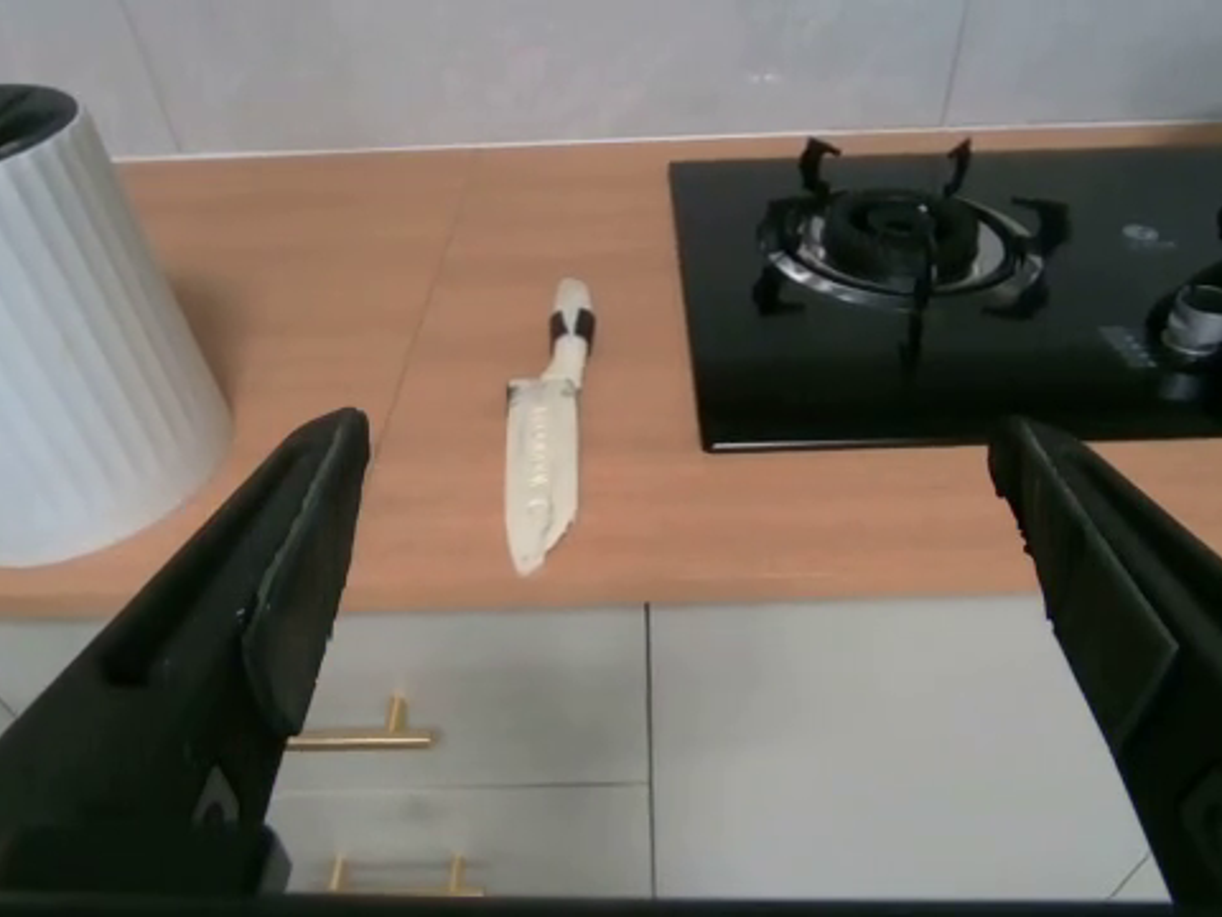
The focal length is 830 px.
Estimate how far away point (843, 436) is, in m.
0.446
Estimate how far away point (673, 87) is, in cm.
81.2
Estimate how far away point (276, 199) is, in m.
0.669
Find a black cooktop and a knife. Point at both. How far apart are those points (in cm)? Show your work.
Black cooktop: pixel (836, 368), depth ≈ 48.9 cm
Knife: pixel (540, 398), depth ≈ 45.8 cm
Difference across the image ≈ 17.3 cm
Depth difference = 48.9 − 45.8 = 3.1 cm
Straight-line distance = √(difference across the image² + depth difference²) = √(17.3² + 3.1²) = 17.6 cm
